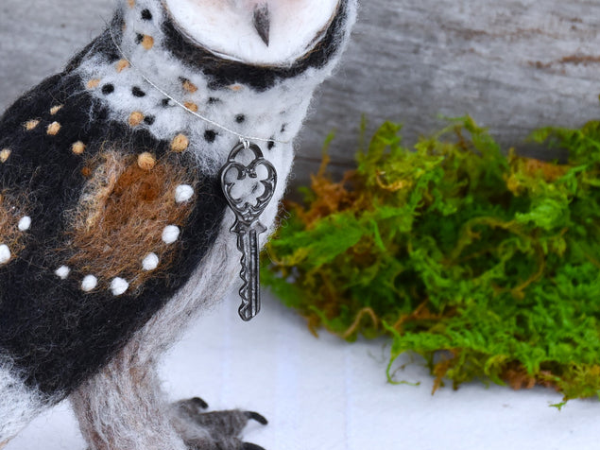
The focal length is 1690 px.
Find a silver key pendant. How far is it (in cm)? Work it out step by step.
Position in the image: (248, 213)
Endpoints: (248, 141), (250, 320)
Size in the image = √((250 − 248)² + (320 − 141)²) = 179 px
Real size ≈ 4.2 cm
Distance = focal length × real size / size in the image = 1690 × 4.2 / 179 = 39.7 cm
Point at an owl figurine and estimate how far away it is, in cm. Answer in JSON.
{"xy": [101, 223], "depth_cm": 39.0}
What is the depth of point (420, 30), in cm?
54.9
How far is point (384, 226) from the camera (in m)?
0.52
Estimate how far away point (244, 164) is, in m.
0.40
